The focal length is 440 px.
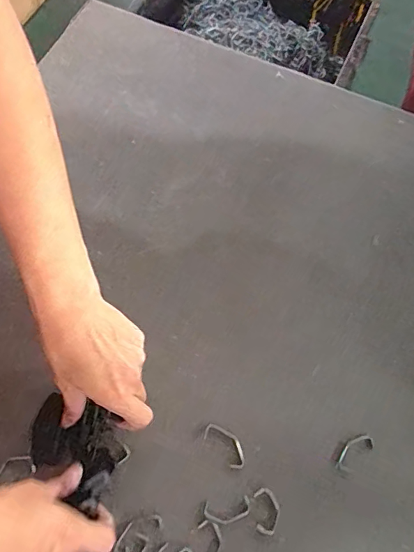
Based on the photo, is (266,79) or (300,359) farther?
(266,79)

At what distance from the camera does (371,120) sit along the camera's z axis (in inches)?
19.41

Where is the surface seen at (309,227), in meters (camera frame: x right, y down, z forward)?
(0.107, -0.050, 0.457)

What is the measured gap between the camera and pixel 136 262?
1.439 feet

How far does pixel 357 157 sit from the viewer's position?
19.04 inches

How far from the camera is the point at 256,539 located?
0.355 metres

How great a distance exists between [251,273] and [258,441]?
0.521 feet

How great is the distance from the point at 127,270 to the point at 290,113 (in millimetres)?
267

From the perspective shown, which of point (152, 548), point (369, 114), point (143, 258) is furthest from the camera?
point (369, 114)

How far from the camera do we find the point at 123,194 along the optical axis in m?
0.462

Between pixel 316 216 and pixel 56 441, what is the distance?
0.330m

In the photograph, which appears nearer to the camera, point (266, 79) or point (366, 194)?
point (366, 194)

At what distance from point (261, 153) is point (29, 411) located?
13.85 inches

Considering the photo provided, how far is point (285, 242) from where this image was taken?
0.452 m

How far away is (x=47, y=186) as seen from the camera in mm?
293

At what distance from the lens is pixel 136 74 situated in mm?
523

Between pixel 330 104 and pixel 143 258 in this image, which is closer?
pixel 143 258

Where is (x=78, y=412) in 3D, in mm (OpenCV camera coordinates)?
(-107, 114, 365)

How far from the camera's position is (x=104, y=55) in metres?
0.536

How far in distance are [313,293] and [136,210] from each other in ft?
0.650

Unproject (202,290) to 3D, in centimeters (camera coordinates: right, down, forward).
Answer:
(-0.4, 1.5, 43.5)

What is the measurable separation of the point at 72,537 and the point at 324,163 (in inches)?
16.48

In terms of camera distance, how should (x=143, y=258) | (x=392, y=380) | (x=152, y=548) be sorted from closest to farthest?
(x=152, y=548), (x=392, y=380), (x=143, y=258)
